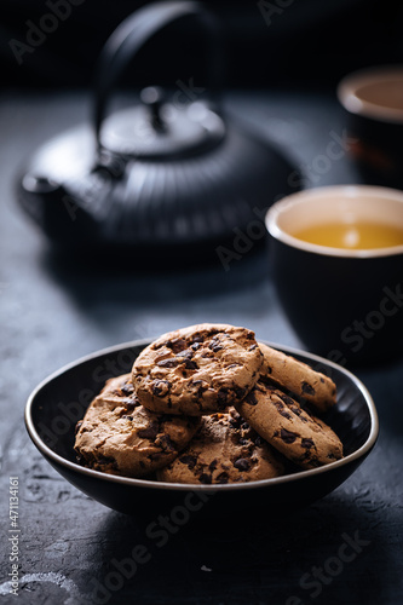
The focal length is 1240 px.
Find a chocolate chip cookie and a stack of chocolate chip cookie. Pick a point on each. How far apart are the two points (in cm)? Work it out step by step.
Chocolate chip cookie: at (197, 369), depth ≈ 53.8 cm
Stack of chocolate chip cookie: at (211, 412), depth ≈ 52.5 cm
Gap across the image ≈ 1.8 cm
Depth gap = 53.8 − 52.5 = 1.3 cm
Total distance = √(gap across the image² + depth gap²) = √(1.8² + 1.3²) = 2.2 cm
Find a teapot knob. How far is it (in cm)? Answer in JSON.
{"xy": [155, 105], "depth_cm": 82.9}
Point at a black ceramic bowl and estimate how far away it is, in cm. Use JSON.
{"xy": [185, 499], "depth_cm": 51.1}
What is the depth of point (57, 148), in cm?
86.6
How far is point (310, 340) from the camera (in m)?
0.698
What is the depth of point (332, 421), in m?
0.586
